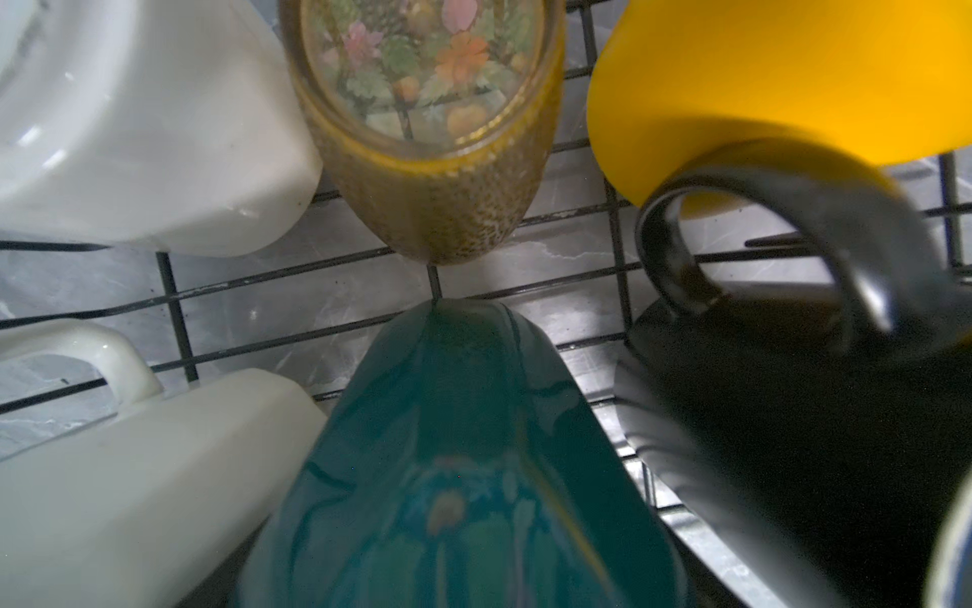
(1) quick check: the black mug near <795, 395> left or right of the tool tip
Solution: right
